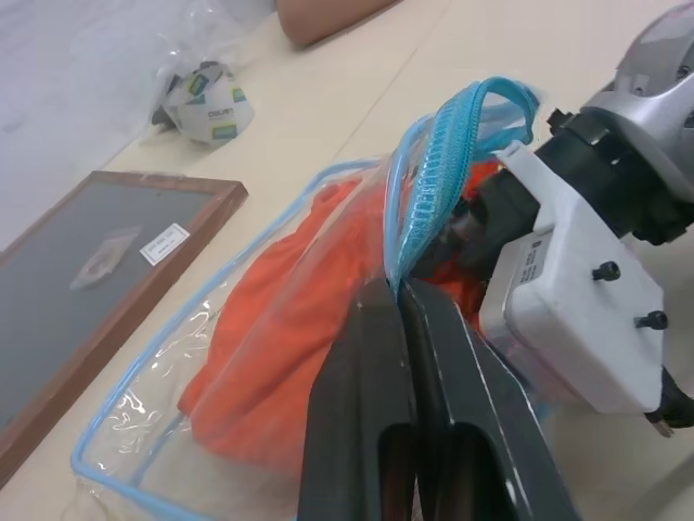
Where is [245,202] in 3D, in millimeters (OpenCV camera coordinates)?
(-98, -58, 415)

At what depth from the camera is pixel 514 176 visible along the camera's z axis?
0.490 ft

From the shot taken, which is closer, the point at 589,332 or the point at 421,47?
the point at 589,332

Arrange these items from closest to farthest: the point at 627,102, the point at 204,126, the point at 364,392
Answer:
the point at 364,392 → the point at 627,102 → the point at 204,126

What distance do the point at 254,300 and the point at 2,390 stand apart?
0.276 meters

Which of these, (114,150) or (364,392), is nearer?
(364,392)

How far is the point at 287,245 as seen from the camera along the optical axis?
218 mm

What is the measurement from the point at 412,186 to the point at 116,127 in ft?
2.174

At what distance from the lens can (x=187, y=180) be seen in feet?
1.570

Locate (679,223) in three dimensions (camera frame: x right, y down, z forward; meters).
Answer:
(0.125, -0.015, 0.159)

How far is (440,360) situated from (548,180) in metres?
0.101

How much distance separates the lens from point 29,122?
0.554 m

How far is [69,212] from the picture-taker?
0.557 metres

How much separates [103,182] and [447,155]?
608 millimetres

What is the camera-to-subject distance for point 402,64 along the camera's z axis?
0.505 metres

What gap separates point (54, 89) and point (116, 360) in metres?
0.448

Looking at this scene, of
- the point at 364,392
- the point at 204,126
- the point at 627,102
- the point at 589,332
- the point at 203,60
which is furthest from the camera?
the point at 203,60

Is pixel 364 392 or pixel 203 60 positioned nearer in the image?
pixel 364 392

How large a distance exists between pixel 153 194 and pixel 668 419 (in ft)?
1.636

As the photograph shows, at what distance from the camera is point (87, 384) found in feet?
1.050

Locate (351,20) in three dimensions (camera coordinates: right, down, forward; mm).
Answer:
(7, -361, 631)

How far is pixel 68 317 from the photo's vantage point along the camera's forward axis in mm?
374

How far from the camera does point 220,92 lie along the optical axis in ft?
1.549
